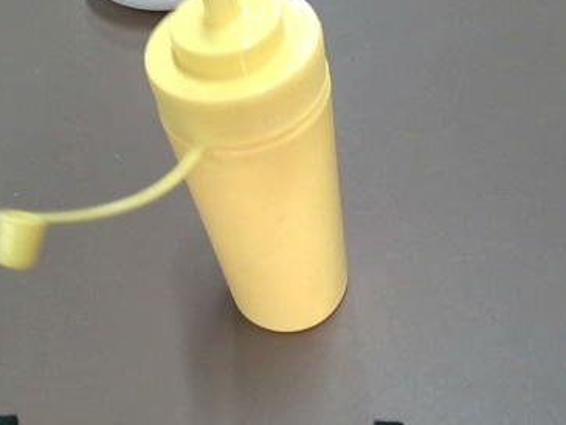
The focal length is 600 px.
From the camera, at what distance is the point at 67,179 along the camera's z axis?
39.9cm

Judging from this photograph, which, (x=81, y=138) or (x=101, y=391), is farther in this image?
(x=81, y=138)

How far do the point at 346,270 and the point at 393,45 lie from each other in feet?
0.648

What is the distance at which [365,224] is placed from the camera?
346 mm

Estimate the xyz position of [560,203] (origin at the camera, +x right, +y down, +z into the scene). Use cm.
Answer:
(15.1, -0.5, 33.7)

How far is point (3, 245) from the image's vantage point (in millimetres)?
128

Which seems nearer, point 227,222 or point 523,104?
point 227,222

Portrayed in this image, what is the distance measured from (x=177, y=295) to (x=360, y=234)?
108mm

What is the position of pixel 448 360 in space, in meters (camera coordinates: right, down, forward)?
(0.079, 0.071, 0.293)

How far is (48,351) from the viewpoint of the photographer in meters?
0.324

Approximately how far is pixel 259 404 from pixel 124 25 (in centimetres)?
34.6

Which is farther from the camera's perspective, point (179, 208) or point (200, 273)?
point (179, 208)

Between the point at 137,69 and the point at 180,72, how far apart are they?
11.34 inches

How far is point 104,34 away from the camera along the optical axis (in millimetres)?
493

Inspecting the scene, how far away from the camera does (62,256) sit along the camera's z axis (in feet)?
1.186

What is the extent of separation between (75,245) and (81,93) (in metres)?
0.143

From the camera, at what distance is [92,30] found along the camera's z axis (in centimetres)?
49.9

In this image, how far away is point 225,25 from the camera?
188 millimetres

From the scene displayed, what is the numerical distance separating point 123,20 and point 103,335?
0.957 ft

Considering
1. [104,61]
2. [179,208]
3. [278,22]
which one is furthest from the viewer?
[104,61]

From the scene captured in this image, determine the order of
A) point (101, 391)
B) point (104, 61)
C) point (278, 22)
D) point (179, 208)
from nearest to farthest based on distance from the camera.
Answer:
point (278, 22)
point (101, 391)
point (179, 208)
point (104, 61)

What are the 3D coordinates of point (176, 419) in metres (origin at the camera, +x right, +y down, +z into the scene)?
(-0.053, 0.103, 0.293)

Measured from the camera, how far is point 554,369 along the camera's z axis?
285 mm
